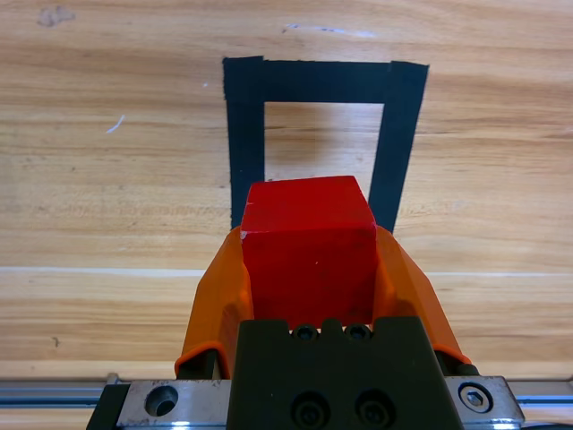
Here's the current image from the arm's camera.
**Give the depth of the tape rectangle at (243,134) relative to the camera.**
19.1 cm

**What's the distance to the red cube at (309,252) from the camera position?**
10.9 cm

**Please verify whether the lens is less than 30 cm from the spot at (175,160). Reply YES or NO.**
YES

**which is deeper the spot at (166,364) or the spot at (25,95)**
the spot at (166,364)

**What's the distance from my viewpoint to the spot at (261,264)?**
11.2 cm

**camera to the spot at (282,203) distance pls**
12.2 cm

